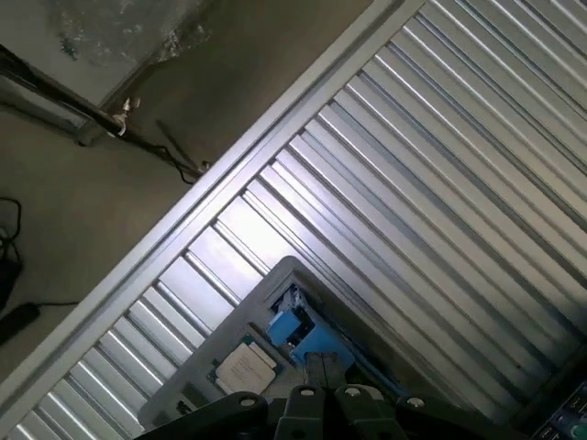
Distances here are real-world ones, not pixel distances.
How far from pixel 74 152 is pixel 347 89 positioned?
3.868 ft

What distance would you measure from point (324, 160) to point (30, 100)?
1008mm

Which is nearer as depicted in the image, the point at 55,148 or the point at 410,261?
the point at 410,261

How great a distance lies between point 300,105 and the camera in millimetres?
348

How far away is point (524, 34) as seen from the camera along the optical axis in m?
0.347

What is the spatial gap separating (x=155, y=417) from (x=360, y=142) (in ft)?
1.014

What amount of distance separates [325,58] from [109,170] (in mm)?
1079

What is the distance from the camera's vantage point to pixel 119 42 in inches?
41.13

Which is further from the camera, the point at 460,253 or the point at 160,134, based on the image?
the point at 160,134

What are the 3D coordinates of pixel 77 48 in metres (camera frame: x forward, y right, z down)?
(1.019, -0.615, -0.503)

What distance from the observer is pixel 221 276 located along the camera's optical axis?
1.106 ft

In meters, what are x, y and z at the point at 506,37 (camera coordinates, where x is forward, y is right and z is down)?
(0.347, 0.208, -0.182)

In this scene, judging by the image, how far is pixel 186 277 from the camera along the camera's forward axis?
1.108 feet

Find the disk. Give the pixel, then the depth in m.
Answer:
(295,328), 0.173 m

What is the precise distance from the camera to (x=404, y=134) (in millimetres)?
342

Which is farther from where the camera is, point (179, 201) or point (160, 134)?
point (160, 134)

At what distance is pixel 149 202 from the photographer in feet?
3.933

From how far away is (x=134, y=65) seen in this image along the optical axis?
108.3 centimetres
